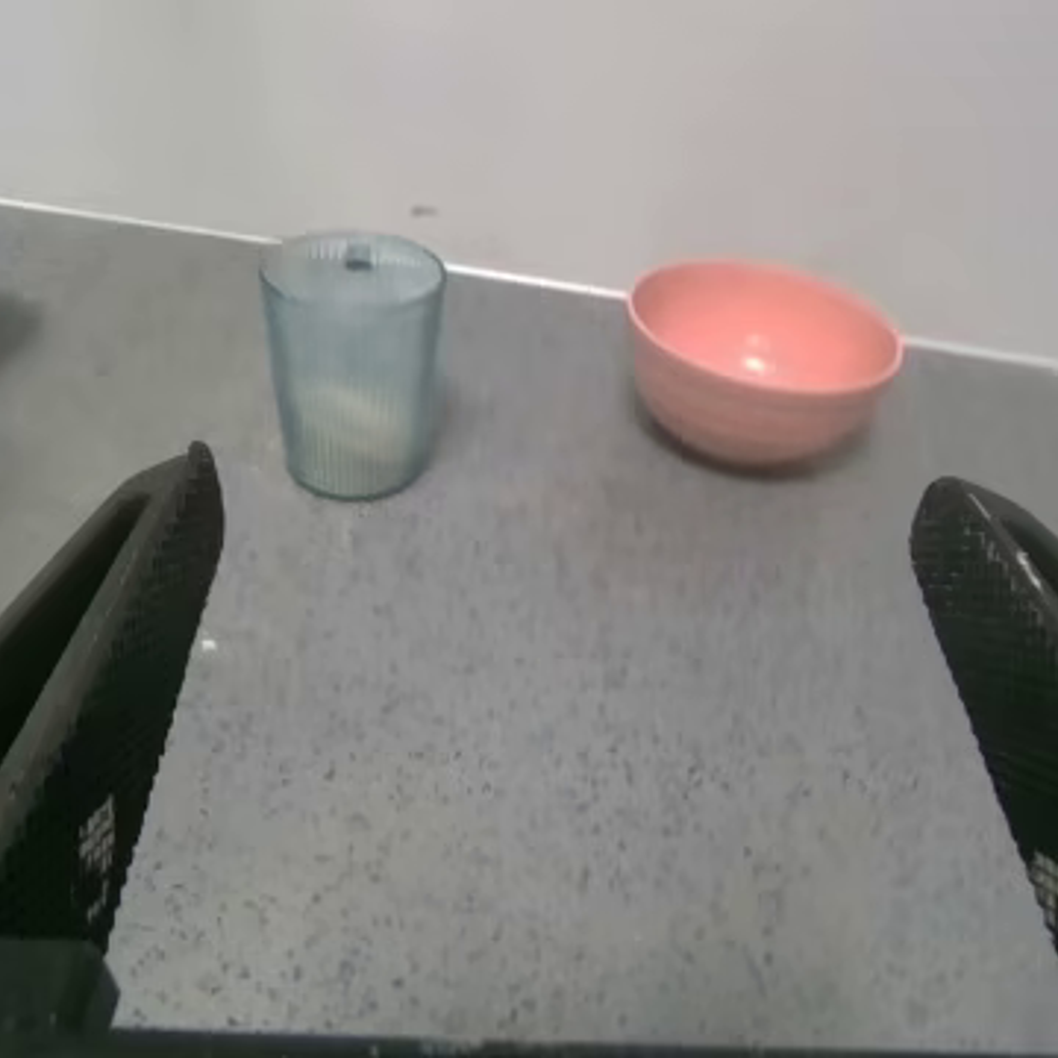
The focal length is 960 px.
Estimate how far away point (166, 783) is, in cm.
34.3
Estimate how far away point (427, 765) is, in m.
0.36
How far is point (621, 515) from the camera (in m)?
0.49
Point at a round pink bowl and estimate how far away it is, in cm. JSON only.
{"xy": [765, 351], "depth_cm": 56.8}
